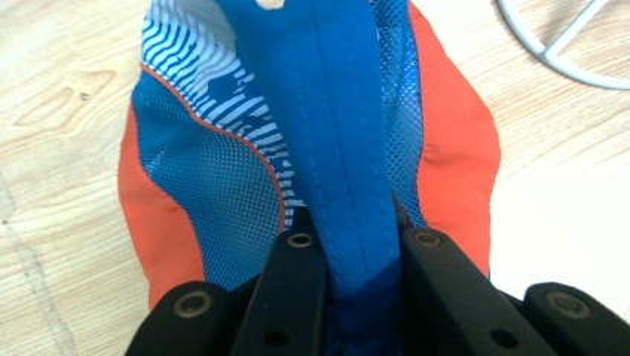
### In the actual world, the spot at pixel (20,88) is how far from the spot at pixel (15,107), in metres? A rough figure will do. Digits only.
0.01

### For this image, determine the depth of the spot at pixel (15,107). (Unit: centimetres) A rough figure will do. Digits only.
18

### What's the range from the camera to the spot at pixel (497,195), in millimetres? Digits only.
167

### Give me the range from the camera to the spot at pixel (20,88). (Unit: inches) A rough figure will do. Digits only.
7

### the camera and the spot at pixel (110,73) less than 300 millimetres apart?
Yes

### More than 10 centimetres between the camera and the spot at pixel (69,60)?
Yes

